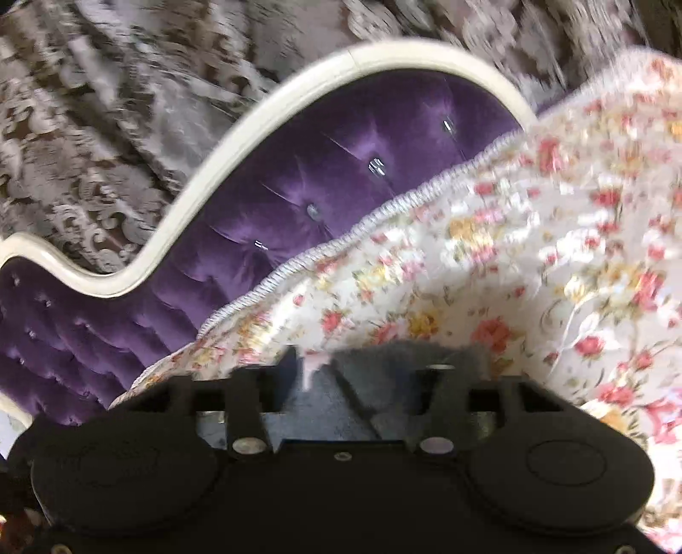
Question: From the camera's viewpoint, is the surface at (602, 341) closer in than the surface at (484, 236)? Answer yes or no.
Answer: yes

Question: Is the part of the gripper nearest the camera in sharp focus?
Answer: No, the gripper looks rather dark and blurry.

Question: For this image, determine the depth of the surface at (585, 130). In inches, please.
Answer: 8.5 inches

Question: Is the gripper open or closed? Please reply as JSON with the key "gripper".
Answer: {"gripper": "open"}

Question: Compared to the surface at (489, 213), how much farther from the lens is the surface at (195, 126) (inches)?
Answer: 4.8 inches

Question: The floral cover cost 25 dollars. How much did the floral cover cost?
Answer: The floral cover cost 25 dollars.

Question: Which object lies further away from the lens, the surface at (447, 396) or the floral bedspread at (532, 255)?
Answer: the floral bedspread at (532, 255)

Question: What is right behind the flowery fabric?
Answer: A purple tufted headboard with a cream frame is behind the flowery fabric.

